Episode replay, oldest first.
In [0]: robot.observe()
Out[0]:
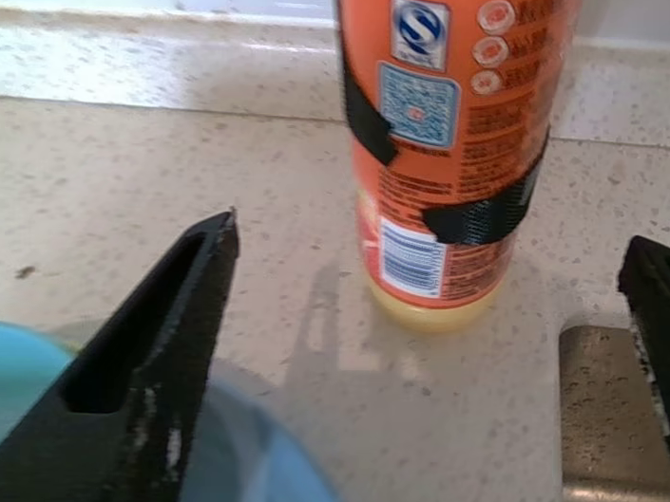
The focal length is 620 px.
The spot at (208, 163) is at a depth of 28.4 centimeters.
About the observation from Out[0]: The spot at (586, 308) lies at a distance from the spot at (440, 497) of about 9.1 centimeters.
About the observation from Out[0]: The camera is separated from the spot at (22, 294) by 25.2 centimeters.
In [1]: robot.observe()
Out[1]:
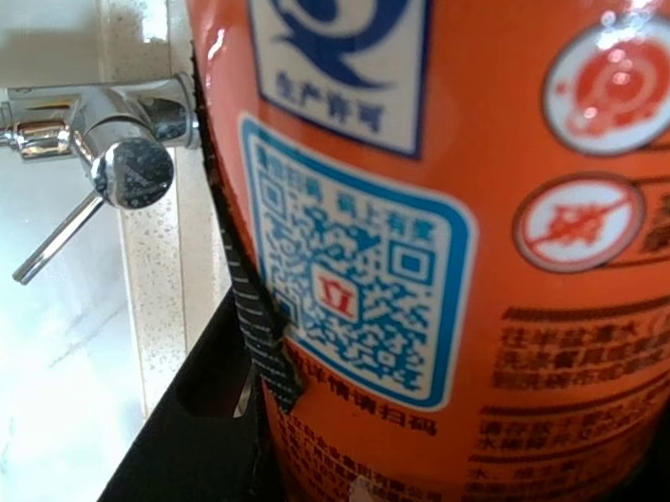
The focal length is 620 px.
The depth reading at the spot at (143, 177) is 35.2 centimeters.
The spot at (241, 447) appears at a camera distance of 7.5 centimeters.
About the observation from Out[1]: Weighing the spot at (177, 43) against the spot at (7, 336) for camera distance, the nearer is the spot at (177, 43).
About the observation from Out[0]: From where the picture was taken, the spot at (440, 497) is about 19.0 centimeters away.
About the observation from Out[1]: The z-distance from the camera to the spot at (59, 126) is 37.2 centimeters.
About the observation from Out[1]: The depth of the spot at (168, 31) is 43.7 centimeters.
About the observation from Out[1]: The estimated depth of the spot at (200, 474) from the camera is 7.3 centimeters.
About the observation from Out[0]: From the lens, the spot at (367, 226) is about 19.2 centimeters away.
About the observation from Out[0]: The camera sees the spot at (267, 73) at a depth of 28.1 centimeters.
